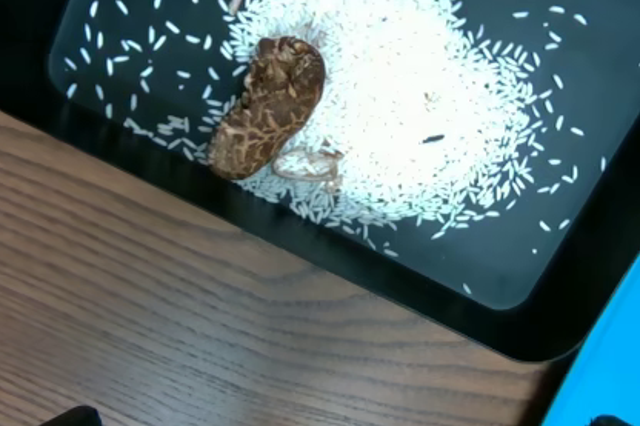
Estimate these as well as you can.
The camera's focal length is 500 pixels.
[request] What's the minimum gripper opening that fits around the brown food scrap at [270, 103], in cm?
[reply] Around 2.7 centimetres across.
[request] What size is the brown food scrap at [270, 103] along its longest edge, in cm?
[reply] It's 6.1 centimetres long.
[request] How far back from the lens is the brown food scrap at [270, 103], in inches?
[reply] I'd say 7.8 inches.
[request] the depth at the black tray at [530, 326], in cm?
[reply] 24.2 centimetres from the camera.
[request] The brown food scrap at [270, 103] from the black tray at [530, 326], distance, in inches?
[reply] It's about 6.2 inches.
